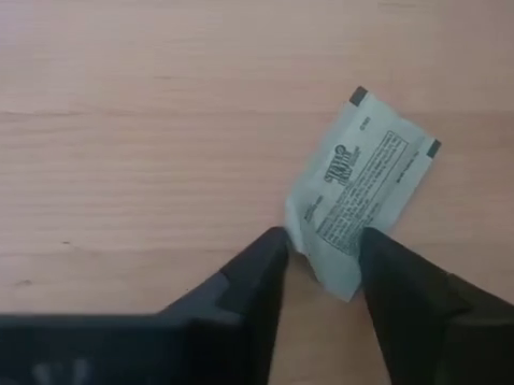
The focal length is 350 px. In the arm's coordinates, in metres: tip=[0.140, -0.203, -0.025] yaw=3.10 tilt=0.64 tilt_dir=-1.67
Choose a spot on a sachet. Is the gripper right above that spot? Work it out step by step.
Sachet: at (361, 200)
Where the gripper would land: (324, 250)
Gap right in the image ~ 0.011 m
Gap up in the image ~ 0.015 m
Image right, in the arm's axes = (cos(yaw), sin(yaw)) = (cos(3.10), sin(3.10)) = (-0.999, 0.042)
Image up, in the arm's axes = (-sin(yaw), cos(yaw)) = (-0.042, -0.999)
Move = gap right * image right + gap up * image up = 0.011 * (-0.999, 0.042) + 0.015 * (-0.042, -0.999) = (-0.012, -0.015) m
Target = tip + move = (0.140, -0.203) + (-0.012, -0.015) = (0.128, -0.218) m
Length of the move = sqrt((-0.012)**2 + (-0.015)**2) = 0.019 m
Lined up (within 0.02 m)? 0.019 < 0.02, so yes
